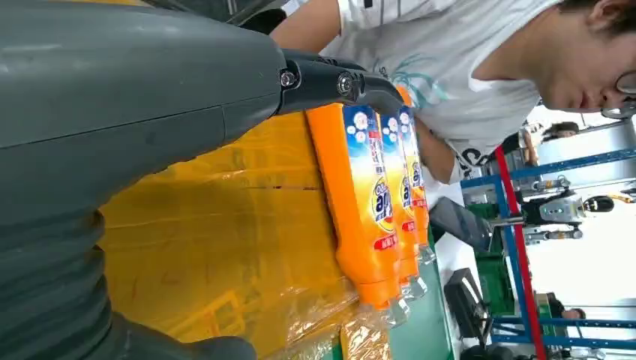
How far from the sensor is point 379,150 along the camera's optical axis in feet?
1.213

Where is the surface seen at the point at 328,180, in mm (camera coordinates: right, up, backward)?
(5, 1, -355)

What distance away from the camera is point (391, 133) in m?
0.415

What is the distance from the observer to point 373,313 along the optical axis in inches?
17.00

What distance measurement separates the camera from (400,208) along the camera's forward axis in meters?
0.406

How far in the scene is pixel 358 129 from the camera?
34.6 cm

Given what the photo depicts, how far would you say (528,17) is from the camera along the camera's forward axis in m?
0.504

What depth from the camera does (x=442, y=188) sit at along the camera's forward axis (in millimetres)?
896

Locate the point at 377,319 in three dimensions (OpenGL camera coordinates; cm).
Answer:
(7.4, -18.8, -43.7)

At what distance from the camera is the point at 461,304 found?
762 millimetres

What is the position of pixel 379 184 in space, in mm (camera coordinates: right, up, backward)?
(62, -4, -358)

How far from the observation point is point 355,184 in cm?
34.0
